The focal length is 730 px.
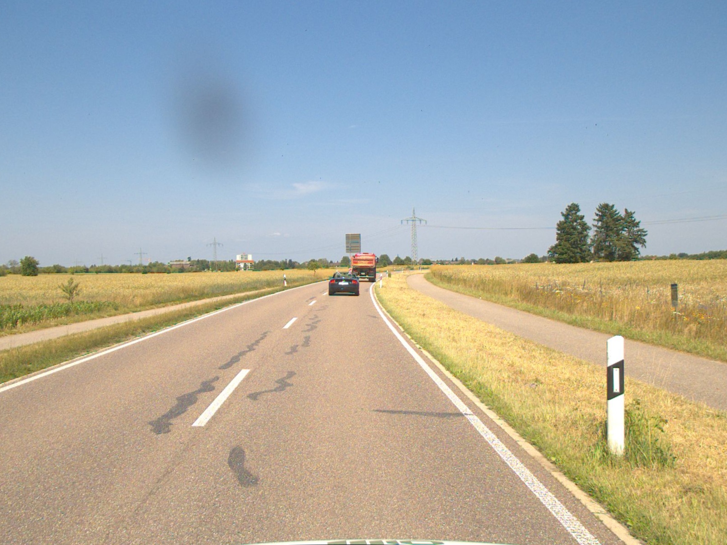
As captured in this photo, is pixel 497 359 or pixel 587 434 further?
pixel 497 359

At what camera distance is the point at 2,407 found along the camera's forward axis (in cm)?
793

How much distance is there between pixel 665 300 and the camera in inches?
912

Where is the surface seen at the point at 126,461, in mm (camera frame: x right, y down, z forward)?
(-1919, 1454, 5890)

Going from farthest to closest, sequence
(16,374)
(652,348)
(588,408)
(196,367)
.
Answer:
(652,348), (196,367), (16,374), (588,408)

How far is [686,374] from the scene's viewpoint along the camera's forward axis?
42.9 feet

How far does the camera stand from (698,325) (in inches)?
743

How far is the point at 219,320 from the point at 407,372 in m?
11.2

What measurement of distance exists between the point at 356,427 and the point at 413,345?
26.6ft

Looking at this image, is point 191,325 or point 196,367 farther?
point 191,325

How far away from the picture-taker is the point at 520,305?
3315 cm

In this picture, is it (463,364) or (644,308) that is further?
(644,308)

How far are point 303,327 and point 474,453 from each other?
13067 mm

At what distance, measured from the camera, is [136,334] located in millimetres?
17052

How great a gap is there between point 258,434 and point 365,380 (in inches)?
144

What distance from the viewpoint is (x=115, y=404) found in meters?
8.18

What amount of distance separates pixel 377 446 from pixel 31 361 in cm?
759

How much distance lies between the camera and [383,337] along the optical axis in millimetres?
16981

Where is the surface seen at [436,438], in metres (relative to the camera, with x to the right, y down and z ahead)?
(0.68, 1.46, 6.79)

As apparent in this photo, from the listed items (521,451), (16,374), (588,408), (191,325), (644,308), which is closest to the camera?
(521,451)

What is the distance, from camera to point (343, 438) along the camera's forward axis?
266 inches

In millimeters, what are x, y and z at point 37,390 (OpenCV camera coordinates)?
(-4083, 1407, 9115)

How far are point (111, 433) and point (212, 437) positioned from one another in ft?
3.27
